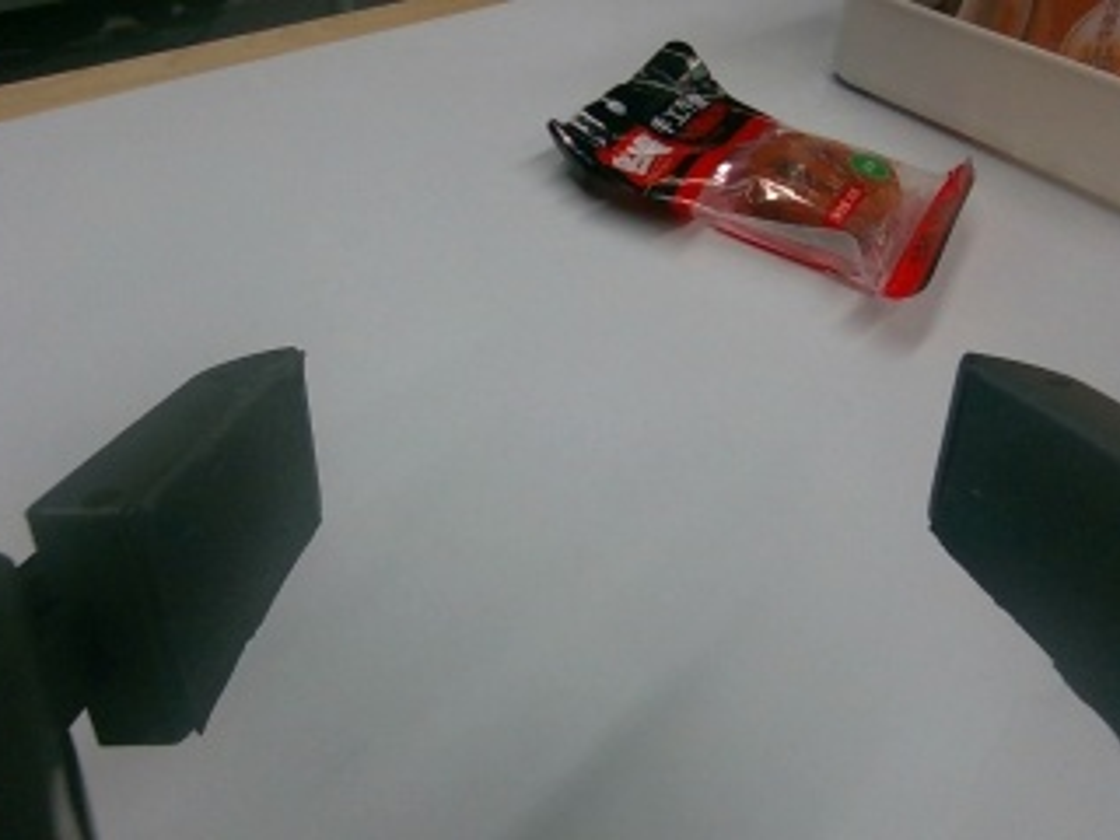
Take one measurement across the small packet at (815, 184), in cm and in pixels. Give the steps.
Physical span ≈ 14.9 cm
Edges: (608, 97), (943, 238)
Span in the image = √((943 - 608)² + (238 - 97)²) = 363 px
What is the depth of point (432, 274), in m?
0.256
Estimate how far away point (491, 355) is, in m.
0.232
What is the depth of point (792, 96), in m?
0.384
